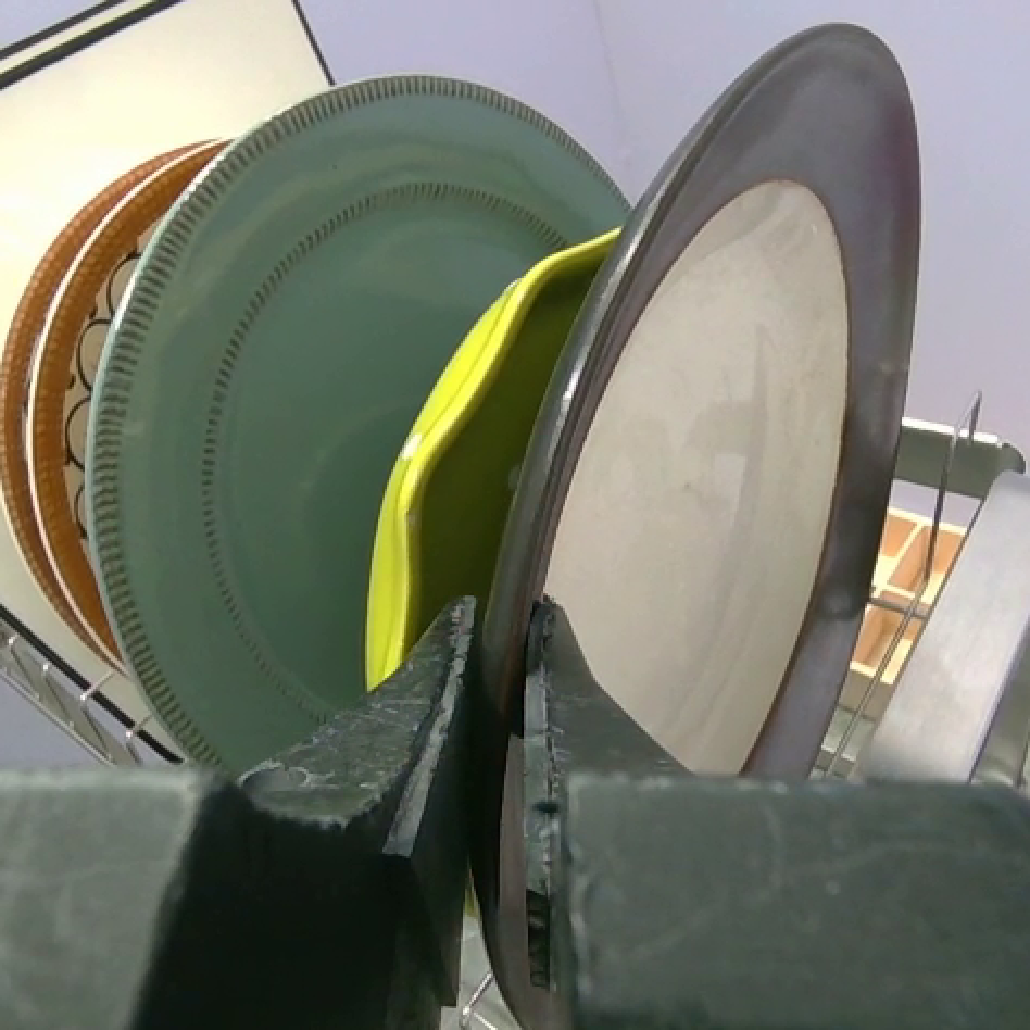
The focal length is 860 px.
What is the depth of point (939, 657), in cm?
18.5
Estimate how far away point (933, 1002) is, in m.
0.029
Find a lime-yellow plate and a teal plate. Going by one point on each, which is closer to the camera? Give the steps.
Lime-yellow plate: pixel (446, 498), depth ≈ 16.8 cm
Teal plate: pixel (316, 277), depth ≈ 21.9 cm
Compare the depths: 16.8 < 21.9
Closer: lime-yellow plate
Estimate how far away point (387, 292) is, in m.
0.237
